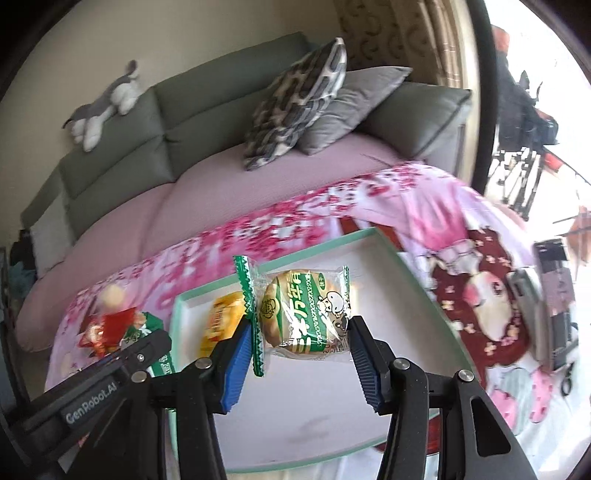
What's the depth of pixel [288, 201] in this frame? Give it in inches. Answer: 17.3 inches.
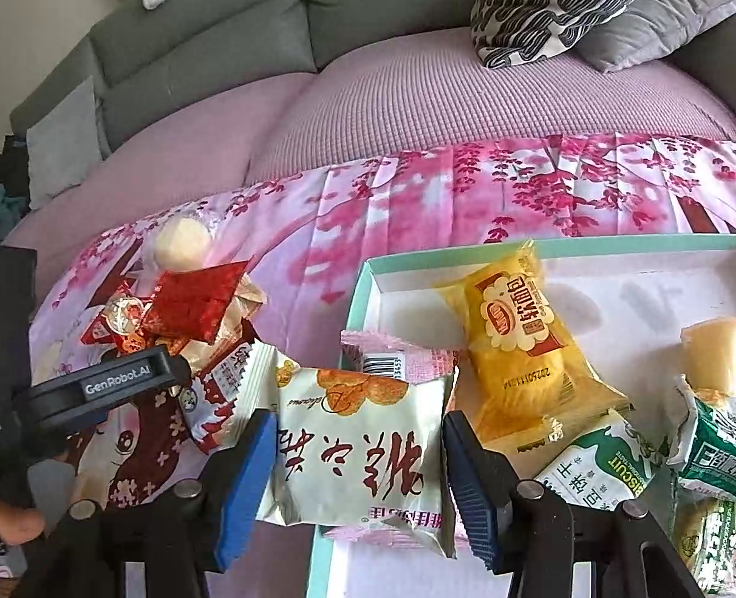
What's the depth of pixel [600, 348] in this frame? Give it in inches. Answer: 7.1 inches.
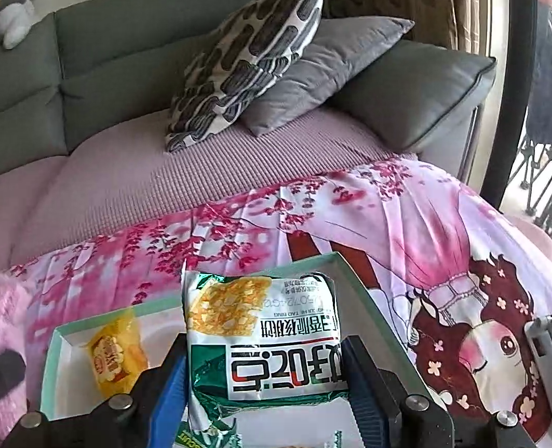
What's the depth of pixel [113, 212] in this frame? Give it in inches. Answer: 18.0 inches.
